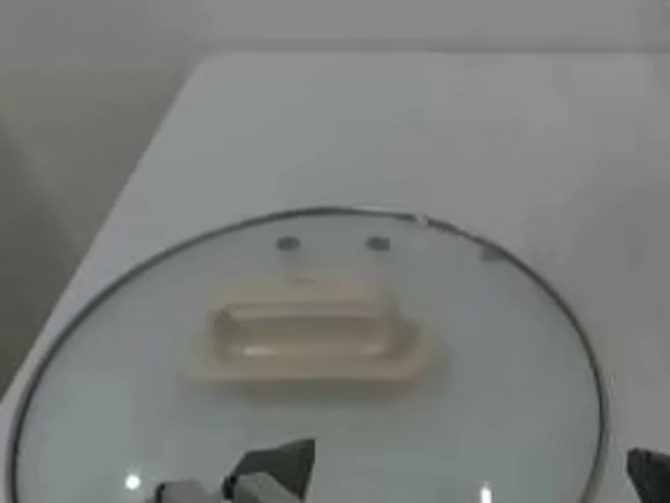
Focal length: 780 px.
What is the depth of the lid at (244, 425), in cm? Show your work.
Real size ~ 27.7 cm
Endpoints: (13, 502), (571, 318)
Apparent size = sqrt((571 - 13)**2 + (502 - 318)**2) = 588 px
Depth = focal length * real size / apparent size = 780 * 27.7 / 588 = 36.7 cm
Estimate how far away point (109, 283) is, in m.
0.435
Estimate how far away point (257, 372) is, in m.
0.347
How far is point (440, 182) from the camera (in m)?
0.509
